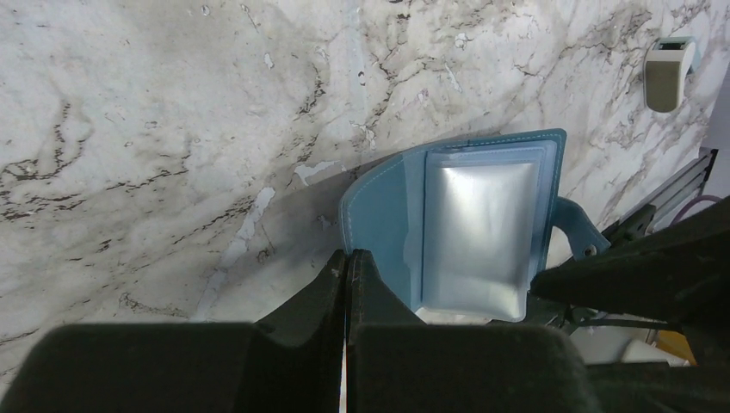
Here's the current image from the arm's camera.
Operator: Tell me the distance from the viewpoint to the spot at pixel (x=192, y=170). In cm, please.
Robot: about 12.5 cm
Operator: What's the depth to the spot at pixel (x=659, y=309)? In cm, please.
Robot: about 18.5 cm
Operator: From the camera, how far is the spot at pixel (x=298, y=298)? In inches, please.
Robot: about 3.6 in
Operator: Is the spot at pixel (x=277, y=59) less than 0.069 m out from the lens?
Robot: no
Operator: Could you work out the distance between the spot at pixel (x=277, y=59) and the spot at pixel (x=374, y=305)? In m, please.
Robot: about 0.092 m
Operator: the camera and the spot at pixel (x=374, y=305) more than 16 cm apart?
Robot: no
